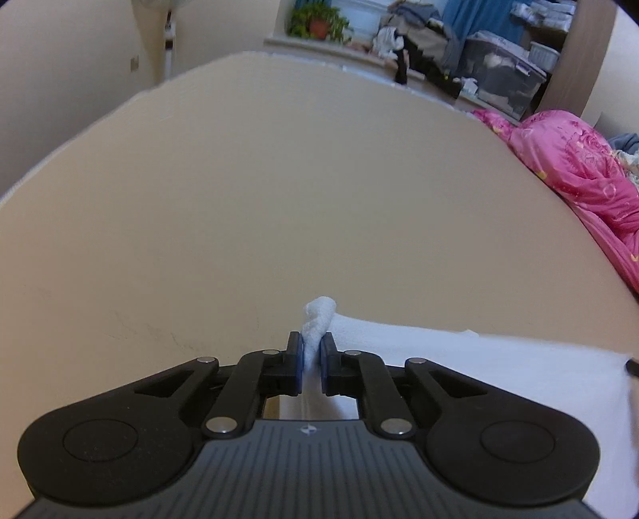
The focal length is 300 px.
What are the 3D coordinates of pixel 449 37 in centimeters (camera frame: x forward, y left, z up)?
(148.0, -92.9, 158.5)

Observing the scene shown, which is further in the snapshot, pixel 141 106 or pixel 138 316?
pixel 141 106

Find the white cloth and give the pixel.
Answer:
(459, 351)

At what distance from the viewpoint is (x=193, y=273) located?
235 millimetres

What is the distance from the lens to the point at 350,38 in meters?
1.683

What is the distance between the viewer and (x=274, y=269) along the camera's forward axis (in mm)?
259

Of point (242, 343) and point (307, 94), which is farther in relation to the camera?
point (307, 94)

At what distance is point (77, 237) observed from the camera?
22.5 centimetres

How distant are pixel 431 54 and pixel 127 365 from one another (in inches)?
86.51

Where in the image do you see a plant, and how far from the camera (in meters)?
[317, 24], 1.564 meters

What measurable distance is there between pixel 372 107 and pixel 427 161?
28.4 cm

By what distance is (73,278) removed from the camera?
197mm

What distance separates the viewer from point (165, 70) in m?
1.357

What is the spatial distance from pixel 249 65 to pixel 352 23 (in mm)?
1611

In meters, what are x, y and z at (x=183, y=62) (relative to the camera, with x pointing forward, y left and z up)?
(1.438, 0.827, 1.276)

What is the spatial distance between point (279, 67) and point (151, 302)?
946 millimetres

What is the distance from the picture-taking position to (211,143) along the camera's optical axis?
0.391 metres

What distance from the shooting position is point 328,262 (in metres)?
0.281

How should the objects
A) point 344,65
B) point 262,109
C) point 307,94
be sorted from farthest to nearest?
1. point 344,65
2. point 307,94
3. point 262,109
